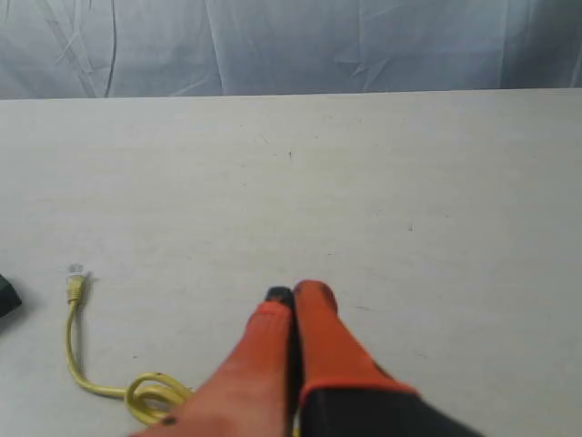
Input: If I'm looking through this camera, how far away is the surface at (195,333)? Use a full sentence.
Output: Measured from the camera, the surface at (195,333) is 33 cm away.
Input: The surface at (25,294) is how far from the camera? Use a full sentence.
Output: From where the picture was taken, the surface at (25,294) is about 37 cm away.
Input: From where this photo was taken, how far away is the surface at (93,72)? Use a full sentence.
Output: Seen from the camera, the surface at (93,72) lies at a depth of 82 cm.
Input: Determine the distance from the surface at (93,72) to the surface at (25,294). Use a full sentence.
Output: The straight-line distance between the surface at (93,72) and the surface at (25,294) is 57 cm.
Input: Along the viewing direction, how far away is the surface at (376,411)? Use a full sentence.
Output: The camera is separated from the surface at (376,411) by 6 cm.
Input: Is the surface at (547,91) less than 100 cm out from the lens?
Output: yes
